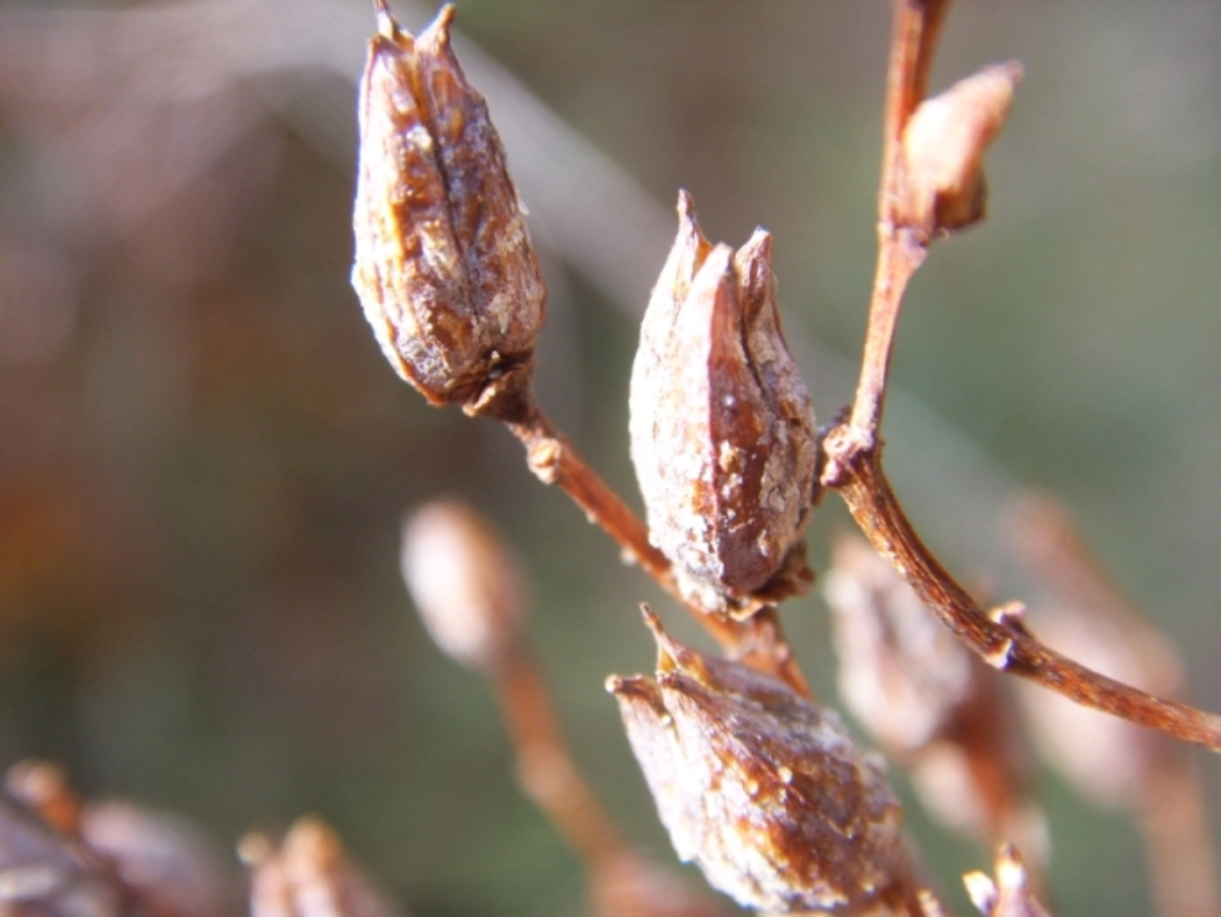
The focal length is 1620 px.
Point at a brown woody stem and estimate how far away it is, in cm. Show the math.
Position in the image: (632, 534)
Endpoints: (490, 395), (811, 694)
Size in the image = √((811 − 490)² + (694 − 395)²) = 439 px
Real size ≈ 1.0 cm
Distance from the camera = focal length × real size / size in the image = 1620 × 1.0 / 439 = 3.7 cm
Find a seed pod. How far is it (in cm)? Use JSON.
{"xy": [722, 421], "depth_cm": 3.3}
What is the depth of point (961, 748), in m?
0.047
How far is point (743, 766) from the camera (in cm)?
3.4
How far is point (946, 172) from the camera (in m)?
0.030
